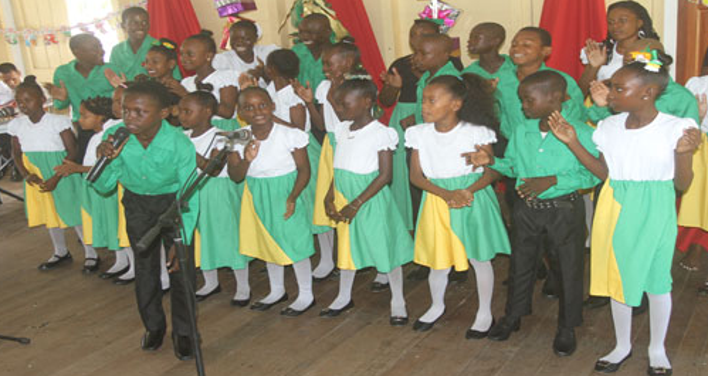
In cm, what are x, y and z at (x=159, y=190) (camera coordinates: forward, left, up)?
(335, 88, -1)

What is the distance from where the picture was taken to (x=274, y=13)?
6.86 m

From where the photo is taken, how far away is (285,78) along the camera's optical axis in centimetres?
444

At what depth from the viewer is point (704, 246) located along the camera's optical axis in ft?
13.6

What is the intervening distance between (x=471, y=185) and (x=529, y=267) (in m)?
0.45

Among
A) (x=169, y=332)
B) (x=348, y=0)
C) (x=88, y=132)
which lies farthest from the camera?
(x=348, y=0)

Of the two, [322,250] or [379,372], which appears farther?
[322,250]

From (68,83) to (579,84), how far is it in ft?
10.9

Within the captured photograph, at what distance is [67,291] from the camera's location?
461 centimetres

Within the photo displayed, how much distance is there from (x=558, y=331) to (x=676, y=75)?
3.18 metres

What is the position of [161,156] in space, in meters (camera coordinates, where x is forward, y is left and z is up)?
(3.25, 0.84, 0.14)

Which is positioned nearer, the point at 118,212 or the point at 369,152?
the point at 369,152

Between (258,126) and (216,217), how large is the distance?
24.0 inches

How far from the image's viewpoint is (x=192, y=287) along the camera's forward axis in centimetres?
275

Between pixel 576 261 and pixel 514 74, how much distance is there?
1.29 meters

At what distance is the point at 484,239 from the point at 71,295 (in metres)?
2.61

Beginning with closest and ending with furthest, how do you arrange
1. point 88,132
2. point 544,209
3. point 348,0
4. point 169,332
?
1. point 544,209
2. point 169,332
3. point 88,132
4. point 348,0

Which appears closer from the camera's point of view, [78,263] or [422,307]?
[422,307]

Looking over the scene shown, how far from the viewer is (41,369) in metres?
3.57

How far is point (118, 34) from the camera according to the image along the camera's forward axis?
810 centimetres

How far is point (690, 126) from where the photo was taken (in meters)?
2.75

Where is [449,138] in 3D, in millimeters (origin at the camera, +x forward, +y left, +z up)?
(3352, -430, 225)

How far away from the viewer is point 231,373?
3369 mm
